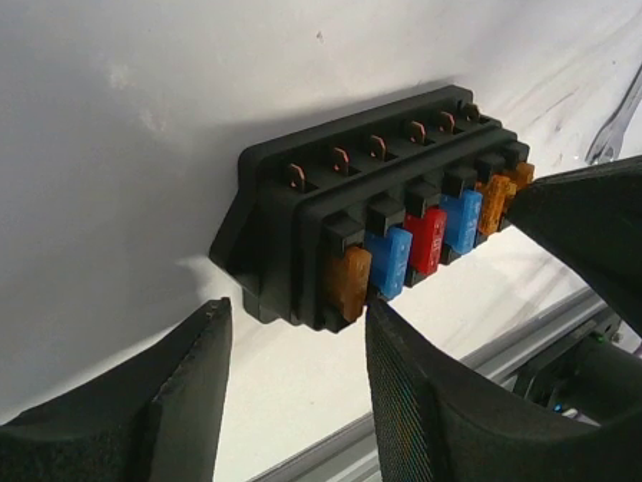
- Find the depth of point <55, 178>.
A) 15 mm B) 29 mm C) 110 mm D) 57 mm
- C)
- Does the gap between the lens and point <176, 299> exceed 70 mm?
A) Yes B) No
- A)
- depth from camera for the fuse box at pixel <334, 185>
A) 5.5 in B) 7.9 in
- A)
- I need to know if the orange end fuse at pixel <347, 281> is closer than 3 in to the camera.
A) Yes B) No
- B)
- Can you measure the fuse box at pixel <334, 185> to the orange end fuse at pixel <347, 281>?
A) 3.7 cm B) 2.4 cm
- B)
